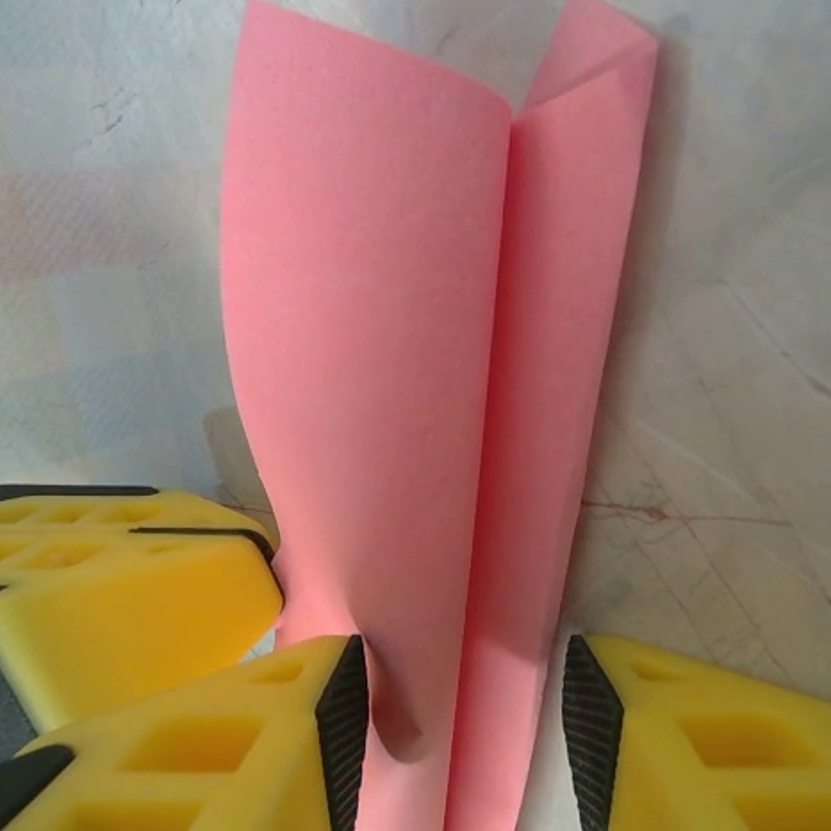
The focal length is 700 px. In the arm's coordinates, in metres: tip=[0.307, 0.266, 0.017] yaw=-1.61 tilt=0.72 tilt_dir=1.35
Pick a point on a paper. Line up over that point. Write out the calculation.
Paper: at (371, 225)
Going straight down, the gripper lands at: (468, 669)
Error right in the image: about -0.003 m
Error up in the image: about 0.058 m
Image right, in the arm's axes = (cos(yaw), sin(yaw)) = (cos(-1.61), sin(-1.61)) = (-0.039, -0.999)
Image up, in the arm's axes = (-sin(yaw), cos(yaw)) = (0.999, -0.039)
Move = error right * image right + error up * image up = -0.003 * (-0.039, -0.999) + 0.058 * (0.999, -0.039) = (0.058, 0.001) m
Target = tip + move = (0.307, 0.266) + (0.058, 0.001) = (0.365, 0.267) m
Length of the move = sqrt(0.058^2 + 0.001^2) = 0.058 m
Lined up before the move (within 0.02 m)? 0.058 >= 0.02, so no
